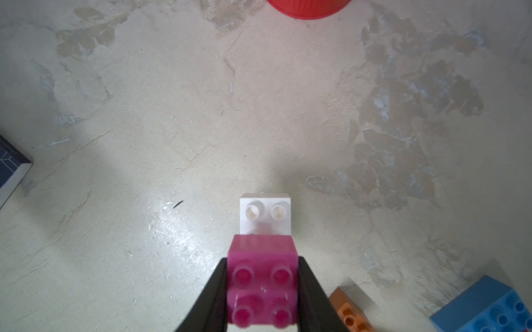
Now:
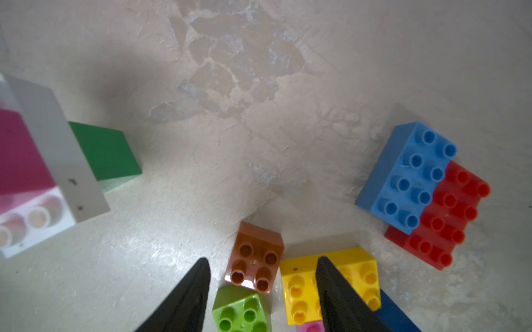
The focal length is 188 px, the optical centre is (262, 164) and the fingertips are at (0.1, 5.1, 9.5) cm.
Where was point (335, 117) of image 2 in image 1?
[440, 246]
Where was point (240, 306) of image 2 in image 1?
out of view
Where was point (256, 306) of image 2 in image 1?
out of view
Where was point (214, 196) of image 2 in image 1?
[326, 259]
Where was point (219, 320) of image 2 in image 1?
out of view
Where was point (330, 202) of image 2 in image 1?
[410, 307]
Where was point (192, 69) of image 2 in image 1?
[350, 162]
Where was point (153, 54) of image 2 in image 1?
[327, 140]
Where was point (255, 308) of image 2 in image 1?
out of view
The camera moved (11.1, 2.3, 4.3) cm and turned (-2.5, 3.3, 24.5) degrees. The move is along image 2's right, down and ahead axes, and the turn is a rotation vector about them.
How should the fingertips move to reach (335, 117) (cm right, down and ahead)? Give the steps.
Same point in image 1: (440, 246)
Lens distortion: small
Without the rotation = (440, 246) rotated by (2.5, -3.3, -24.5) degrees = (434, 159)
Parallax in x = 434 − 335 = 99 px
Pixels from centre = 434 − 262 = 172 px
Depth = (focal length × move right − pixels from centre × move ahead) / parallax = (188 × 11.1 − 172 × 4.3) / 99 = (2086.8 − 739.6) / 99 = 1347.2 / 99 = 13.6 cm
Right of the camera ≈ 5.3 cm
Down from the camera ≈ -3.2 cm
Offset = (right, down, depth) − fingertips = (5.3, -3.2, 13.6) − (0.1, 5.1, 9.5) = (5.2, -8.3, 4.1) cm
Would closing now pinch that exact spot? no
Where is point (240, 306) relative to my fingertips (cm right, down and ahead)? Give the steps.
Same point in image 1: out of view, so can't triangulate
Estimated depth ≈ 12.2 cm
Right of the camera ≈ -1.5 cm
Down from the camera ≈ 8.7 cm
Offset = (right, down, depth) − fingertips = (-1.5, 8.7, 12.2) − (0.1, 5.1, 9.5) = (-1.6, 3.6, 2.7) cm
Would closing now pinch that exact spot? no
